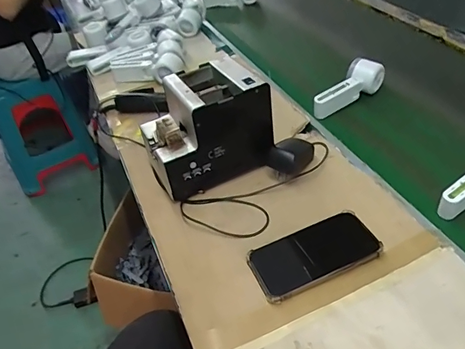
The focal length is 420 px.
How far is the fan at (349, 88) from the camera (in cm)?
79.2
